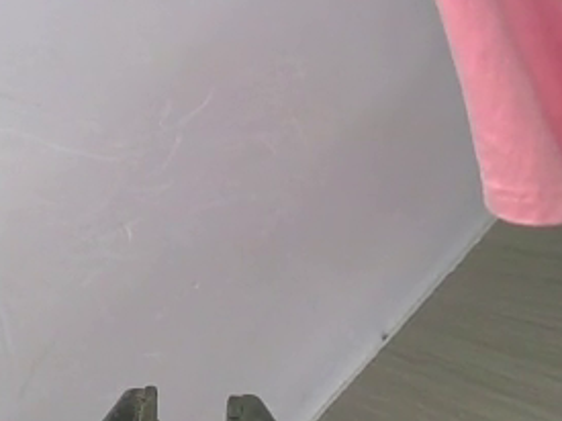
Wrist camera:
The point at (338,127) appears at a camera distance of 846 mm.
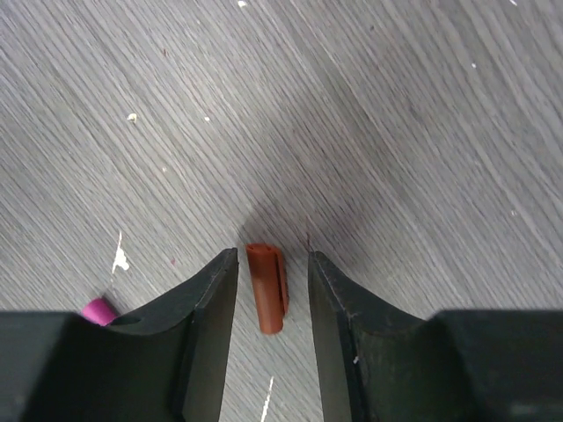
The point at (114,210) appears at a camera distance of 163 mm.
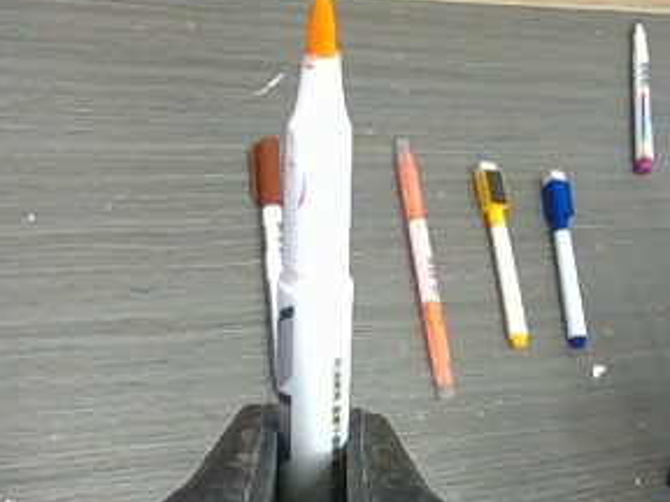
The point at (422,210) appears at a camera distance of 512 mm.
